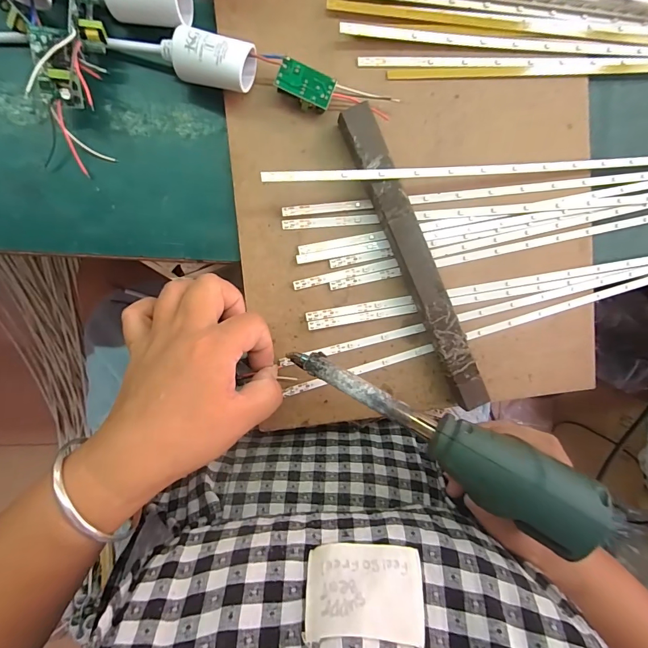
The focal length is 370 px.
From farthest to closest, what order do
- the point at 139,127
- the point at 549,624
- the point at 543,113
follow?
the point at 543,113 → the point at 139,127 → the point at 549,624

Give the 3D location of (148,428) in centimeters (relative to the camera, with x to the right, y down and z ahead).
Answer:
(-9.1, 5.4, 19.2)

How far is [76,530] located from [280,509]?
0.120 m

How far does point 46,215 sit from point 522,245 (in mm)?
327

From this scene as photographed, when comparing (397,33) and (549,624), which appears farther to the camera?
(397,33)

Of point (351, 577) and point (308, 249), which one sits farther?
point (308, 249)

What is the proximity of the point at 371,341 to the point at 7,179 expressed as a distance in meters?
0.255

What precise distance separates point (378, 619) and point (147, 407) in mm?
150

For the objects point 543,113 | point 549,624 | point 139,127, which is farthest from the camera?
point 543,113

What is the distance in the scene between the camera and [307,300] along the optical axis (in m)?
0.259

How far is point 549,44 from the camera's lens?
0.267 metres

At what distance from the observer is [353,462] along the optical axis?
28.7cm

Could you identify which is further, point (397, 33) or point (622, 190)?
point (622, 190)

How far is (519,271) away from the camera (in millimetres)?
280

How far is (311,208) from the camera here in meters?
0.251

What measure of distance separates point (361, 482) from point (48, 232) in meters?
0.270

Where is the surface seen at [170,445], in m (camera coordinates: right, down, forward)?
(-0.080, 0.063, 0.193)

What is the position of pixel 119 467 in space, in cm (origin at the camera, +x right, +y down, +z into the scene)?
(-10.3, 7.2, 18.6)

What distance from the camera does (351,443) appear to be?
0.306 metres

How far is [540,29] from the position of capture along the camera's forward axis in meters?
0.265

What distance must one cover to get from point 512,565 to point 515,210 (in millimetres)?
228

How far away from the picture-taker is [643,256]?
11.58 inches

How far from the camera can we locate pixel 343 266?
0.852 feet
